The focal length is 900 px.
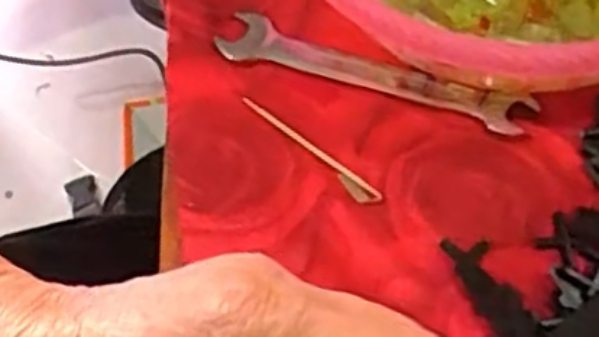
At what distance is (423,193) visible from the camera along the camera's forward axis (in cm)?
31.6

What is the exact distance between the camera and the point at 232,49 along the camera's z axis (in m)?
0.35

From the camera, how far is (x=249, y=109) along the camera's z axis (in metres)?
0.33

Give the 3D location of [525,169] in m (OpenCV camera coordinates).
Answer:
(0.075, 0.000, 0.319)

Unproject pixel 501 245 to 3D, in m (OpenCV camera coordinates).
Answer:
(0.065, 0.025, 0.310)

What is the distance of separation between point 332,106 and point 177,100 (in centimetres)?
5.7

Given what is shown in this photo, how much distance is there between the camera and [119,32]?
0.93 metres

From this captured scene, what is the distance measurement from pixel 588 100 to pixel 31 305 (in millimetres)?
203

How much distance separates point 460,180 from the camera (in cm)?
31.9

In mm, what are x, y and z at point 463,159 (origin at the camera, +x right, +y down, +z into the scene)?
(55, -3, 322)

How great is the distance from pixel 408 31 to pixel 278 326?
0.12 metres

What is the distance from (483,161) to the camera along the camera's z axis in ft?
1.05

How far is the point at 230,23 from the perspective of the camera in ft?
1.15

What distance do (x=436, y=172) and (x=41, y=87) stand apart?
705 mm

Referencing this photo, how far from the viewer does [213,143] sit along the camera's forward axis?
1.056 feet

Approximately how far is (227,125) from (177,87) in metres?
0.03

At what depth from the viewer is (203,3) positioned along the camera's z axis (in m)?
0.35

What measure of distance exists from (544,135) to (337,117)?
0.07m
